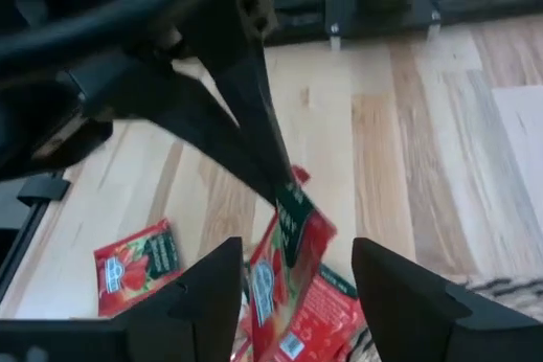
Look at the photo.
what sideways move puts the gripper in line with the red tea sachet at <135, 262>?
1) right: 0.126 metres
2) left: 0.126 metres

2

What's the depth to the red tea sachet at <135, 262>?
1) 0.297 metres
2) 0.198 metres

1

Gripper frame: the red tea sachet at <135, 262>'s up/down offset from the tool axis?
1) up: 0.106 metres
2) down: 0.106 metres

2

